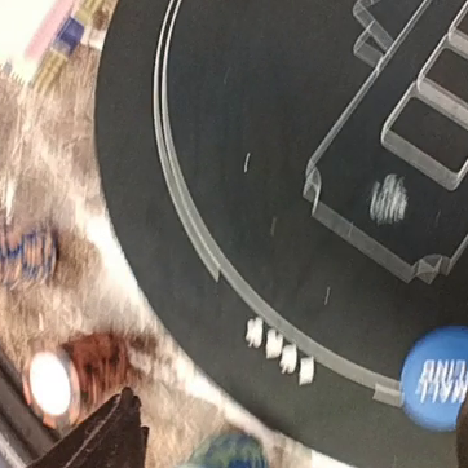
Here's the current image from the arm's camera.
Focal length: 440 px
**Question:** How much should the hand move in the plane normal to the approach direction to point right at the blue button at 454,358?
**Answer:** Right: 0.07 metres / down: 0.07 metres

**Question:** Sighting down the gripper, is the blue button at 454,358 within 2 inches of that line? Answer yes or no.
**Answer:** No

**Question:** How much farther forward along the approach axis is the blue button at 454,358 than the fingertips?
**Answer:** About 0.08 metres

